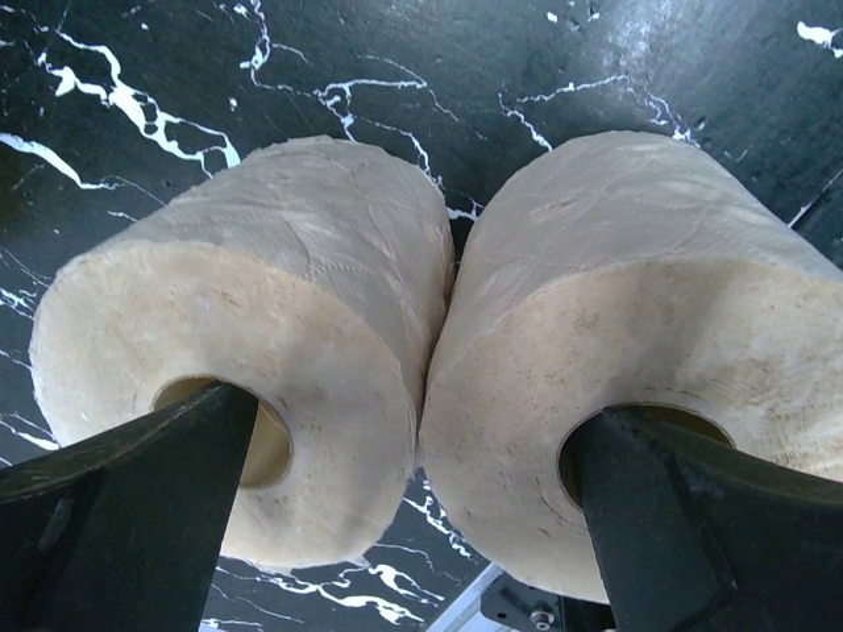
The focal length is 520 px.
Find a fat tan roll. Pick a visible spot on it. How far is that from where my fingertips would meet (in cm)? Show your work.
Where the fingertips would meet: pixel (405, 384), depth ≈ 14.9 cm
Fat tan roll: pixel (291, 279), depth ≈ 10.8 cm
Ahead = object depth - fingertip depth = 10.8 - 14.9 = -4.1 cm
Right of the fingertips ≈ -2.3 cm
Down from the fingertips ≈ -2.7 cm
Total distance = √(ahead² + right² + down²) = √((-4.1)² + (-2.3)² + (-2.7)²) = 5.4 cm
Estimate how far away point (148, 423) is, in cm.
10.1
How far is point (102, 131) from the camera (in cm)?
21.0
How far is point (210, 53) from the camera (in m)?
0.19
